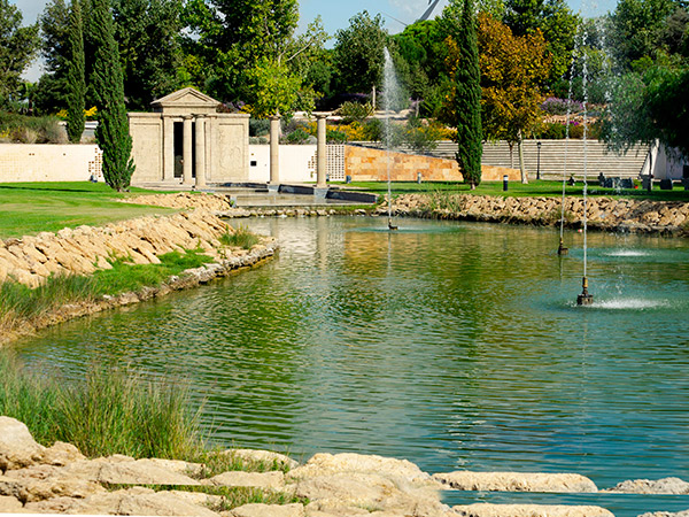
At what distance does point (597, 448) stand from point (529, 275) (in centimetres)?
1478

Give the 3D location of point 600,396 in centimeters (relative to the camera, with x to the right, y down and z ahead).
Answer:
(309, 167, 1196)

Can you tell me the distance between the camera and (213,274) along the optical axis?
925 inches

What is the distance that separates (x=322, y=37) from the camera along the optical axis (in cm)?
7781

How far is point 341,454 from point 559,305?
38.5 feet

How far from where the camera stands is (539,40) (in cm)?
5919

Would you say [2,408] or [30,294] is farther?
[30,294]

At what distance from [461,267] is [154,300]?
916 cm

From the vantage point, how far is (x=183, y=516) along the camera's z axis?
6.53 meters

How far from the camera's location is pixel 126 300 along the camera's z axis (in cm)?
1939

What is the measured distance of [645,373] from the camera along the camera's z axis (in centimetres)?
1327

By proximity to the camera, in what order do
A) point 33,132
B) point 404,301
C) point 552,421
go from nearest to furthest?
1. point 552,421
2. point 404,301
3. point 33,132

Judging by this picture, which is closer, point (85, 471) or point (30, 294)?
point (85, 471)

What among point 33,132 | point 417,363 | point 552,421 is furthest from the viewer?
point 33,132

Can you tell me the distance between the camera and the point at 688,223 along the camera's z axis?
1387 inches

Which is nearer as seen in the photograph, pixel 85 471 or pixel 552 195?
pixel 85 471

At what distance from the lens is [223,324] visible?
17500 millimetres

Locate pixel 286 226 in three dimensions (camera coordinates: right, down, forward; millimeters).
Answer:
(-2356, -1283, 40156)

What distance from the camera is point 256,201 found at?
5153 centimetres

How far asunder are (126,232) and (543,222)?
811 inches

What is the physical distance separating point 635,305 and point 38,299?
11.2m

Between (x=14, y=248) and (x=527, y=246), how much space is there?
1739cm

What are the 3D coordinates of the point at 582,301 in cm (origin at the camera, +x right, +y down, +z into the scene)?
(466, 84, 1934)
